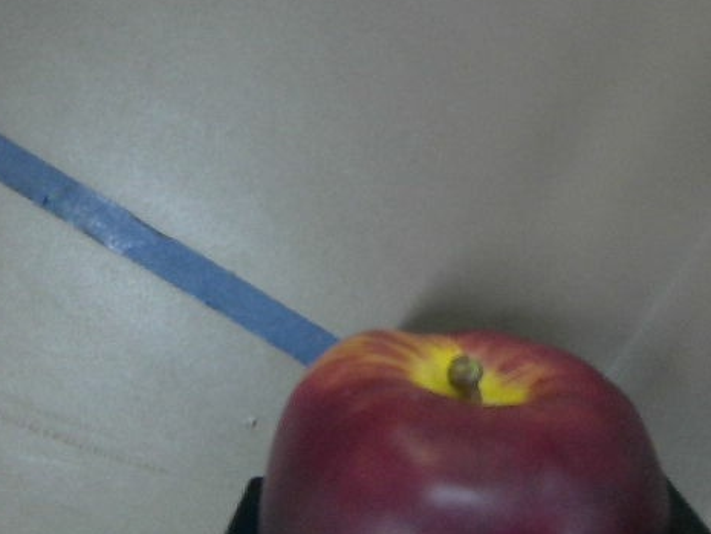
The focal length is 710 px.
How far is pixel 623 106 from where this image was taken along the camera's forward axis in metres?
0.152

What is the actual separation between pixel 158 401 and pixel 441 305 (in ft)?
0.239

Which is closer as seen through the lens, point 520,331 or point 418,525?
point 418,525

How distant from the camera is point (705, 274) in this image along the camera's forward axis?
0.156 meters

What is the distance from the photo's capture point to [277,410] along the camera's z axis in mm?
174

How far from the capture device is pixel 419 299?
0.541ft

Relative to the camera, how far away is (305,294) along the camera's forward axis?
16.8 cm

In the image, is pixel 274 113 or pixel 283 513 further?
pixel 274 113

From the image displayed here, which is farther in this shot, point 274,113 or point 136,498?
point 136,498

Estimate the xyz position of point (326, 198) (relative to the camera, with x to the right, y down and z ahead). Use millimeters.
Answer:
(-7, -16, 164)

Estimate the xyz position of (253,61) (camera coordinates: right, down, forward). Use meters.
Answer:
(-0.023, -0.046, 0.161)

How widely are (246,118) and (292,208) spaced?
0.023m

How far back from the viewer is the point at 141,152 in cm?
16.8

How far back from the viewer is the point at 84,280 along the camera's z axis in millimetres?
175

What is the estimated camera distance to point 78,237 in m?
0.173

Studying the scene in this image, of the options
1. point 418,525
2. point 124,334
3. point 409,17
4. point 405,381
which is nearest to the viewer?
point 418,525

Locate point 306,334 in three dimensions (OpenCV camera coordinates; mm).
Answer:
(-11, 16, 170)

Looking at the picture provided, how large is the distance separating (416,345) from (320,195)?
1.73 inches

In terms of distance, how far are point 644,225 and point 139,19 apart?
0.123 meters

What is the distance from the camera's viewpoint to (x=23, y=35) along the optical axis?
0.167 m

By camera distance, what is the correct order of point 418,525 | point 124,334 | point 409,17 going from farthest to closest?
point 124,334 > point 409,17 > point 418,525

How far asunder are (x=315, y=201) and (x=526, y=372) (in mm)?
62

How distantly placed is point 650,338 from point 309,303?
0.079 m
